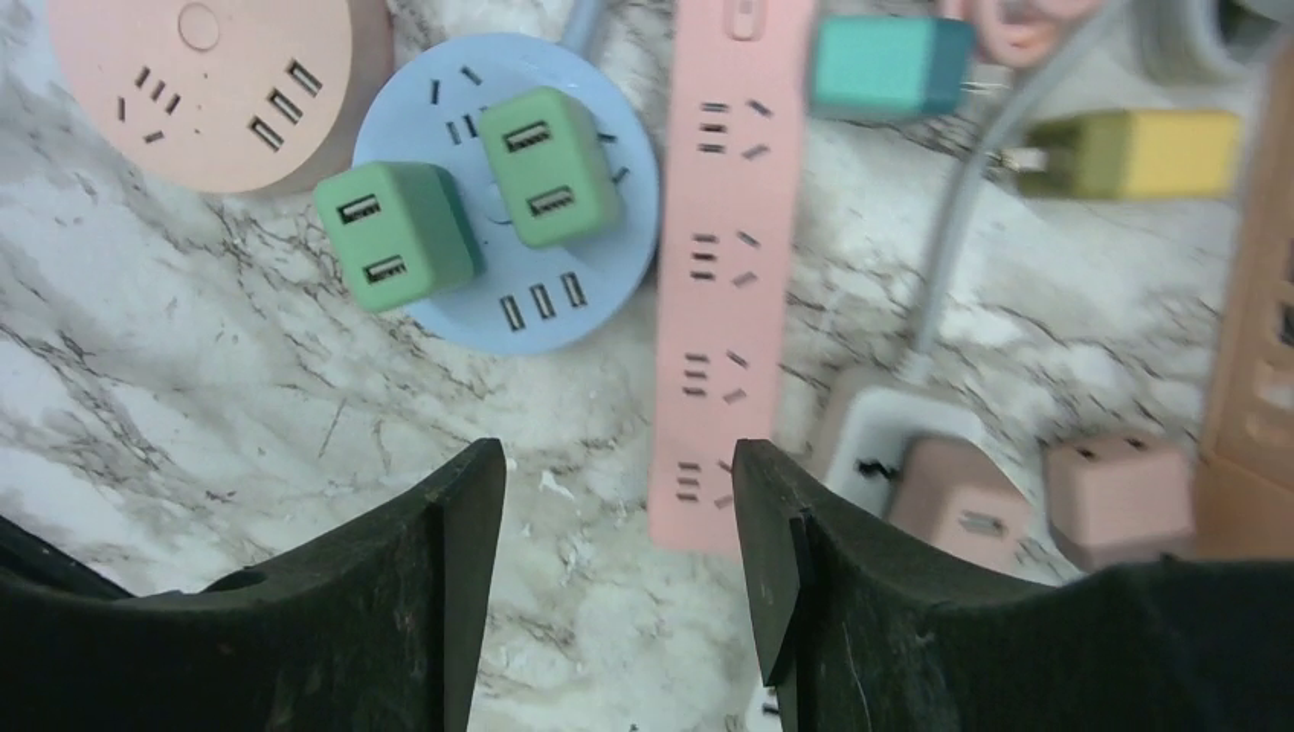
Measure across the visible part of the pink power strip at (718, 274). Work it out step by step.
Physical size: about 4.4 cm
Edge pixels: (659, 270), (787, 279)
Size in the image = sqrt((787 - 659)^2 + (279 - 270)^2) = 128 px
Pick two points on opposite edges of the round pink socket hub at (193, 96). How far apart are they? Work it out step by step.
Physical size: about 10.4 cm
Edge pixels: (75, 96), (374, 96)
Size in the image = 374 - 75 = 299 px
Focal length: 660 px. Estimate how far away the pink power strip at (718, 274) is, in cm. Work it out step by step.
Distance from the camera = focal length * physical size / size in the image = 660 * 4.4 / 128 = 22.7 cm
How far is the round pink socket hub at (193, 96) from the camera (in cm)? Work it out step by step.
Distance from the camera = focal length * physical size / size in the image = 660 * 10.4 / 299 = 23.0 cm
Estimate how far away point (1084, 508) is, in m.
0.24
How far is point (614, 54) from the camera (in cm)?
23.8
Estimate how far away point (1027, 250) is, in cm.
24.4
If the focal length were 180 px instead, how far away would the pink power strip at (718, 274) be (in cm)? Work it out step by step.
Distance from the camera = focal length * physical size / size in the image = 180 * 4.4 / 128 = 6.2 cm
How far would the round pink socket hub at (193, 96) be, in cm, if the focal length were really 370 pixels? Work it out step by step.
Distance from the camera = focal length * physical size / size in the image = 370 * 10.4 / 299 = 12.9 cm
